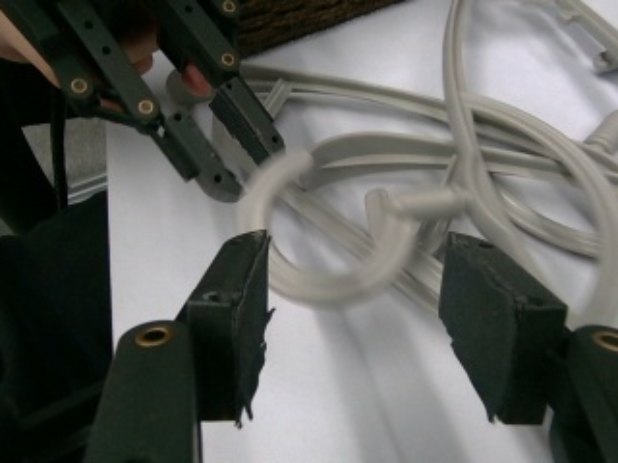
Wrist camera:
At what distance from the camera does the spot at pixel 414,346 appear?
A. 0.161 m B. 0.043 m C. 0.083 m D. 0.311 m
A.
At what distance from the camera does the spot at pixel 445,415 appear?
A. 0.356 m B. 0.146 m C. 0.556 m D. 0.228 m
B.
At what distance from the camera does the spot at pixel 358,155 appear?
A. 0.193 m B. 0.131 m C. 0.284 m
A.
